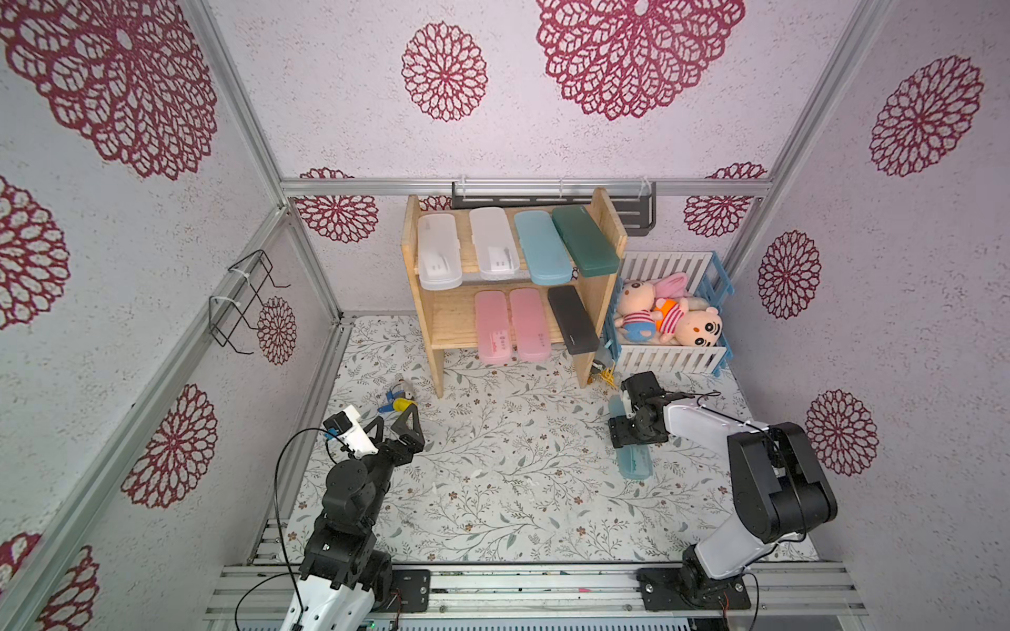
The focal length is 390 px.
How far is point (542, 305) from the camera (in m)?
0.94
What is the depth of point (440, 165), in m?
0.92
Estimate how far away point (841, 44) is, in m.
0.75
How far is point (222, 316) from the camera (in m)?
0.73
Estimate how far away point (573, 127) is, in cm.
86.4
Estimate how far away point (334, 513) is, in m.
0.55
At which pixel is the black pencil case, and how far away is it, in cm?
(578, 333), 88.9 cm
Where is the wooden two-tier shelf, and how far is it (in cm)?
(603, 209), 78.5 cm
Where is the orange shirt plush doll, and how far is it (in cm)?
(675, 323), 105.2 cm
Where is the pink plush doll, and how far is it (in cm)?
(639, 315), 105.6 cm
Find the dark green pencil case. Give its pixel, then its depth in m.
(593, 255), 0.720 m
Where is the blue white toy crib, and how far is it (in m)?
(709, 281), 1.178 m
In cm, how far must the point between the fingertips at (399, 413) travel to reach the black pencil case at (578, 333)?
42.6
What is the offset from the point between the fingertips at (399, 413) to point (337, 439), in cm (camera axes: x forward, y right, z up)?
-12.8, -6.4, -2.2
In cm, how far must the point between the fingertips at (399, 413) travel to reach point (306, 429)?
21.1
